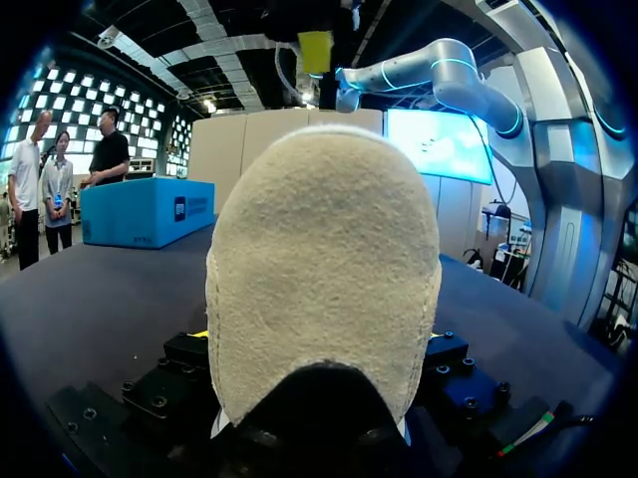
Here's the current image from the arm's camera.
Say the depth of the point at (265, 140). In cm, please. about 217.7 cm
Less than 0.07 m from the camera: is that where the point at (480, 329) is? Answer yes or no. no
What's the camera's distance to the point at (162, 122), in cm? about 415.2 cm
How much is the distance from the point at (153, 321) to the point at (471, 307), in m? about 0.345 m
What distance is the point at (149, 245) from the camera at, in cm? about 32.1 cm
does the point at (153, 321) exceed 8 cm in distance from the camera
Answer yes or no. yes
